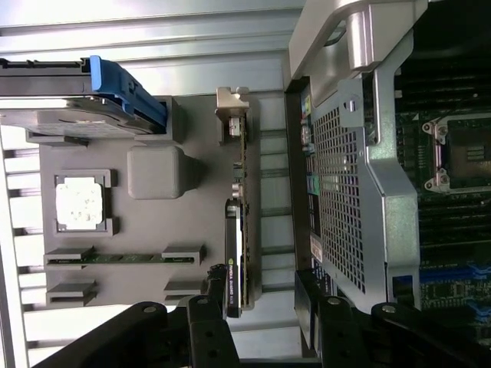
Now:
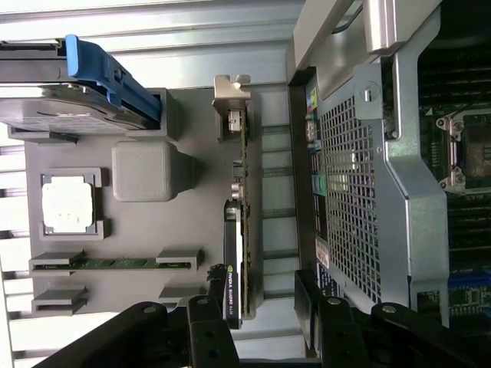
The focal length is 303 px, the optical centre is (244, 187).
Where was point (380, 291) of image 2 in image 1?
[364, 278]
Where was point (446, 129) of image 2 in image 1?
[432, 133]
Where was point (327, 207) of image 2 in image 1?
[320, 205]
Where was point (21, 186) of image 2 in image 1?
[35, 186]
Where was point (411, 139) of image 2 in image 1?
[389, 144]
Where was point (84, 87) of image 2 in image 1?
[103, 99]
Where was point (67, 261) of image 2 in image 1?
[79, 256]
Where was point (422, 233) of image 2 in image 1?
[396, 225]
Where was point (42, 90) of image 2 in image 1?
[66, 102]
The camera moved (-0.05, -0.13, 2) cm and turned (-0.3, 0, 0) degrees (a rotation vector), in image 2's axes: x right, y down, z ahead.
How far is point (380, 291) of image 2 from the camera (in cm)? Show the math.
In image 1: (364, 278)
Lens distortion: small
With the camera's turn undone = (364, 278) rotated by (0.3, 0, 0) degrees = (364, 276)
Shift in x = 364 - 380 = -16 px
Pixels from centre = 364 - 244 = 120 px
Depth = (focal length * move right - pixels from centre * move ahead) / shift = (303 * (-0.05) - 120 * 2) / (-16) = (-15.15 - 240) / (-16) = -255.15 / (-16) = 15.9 cm
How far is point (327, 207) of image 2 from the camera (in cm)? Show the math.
In image 1: (320, 205)
Lens distortion: small
With the camera's turn undone = (320, 205) rotated by (0.3, 0, 0) degrees = (320, 203)
Shift in x = 320 - 327 = -7 px, too small to triangulate
Depth by eye ≈ 23.4 cm
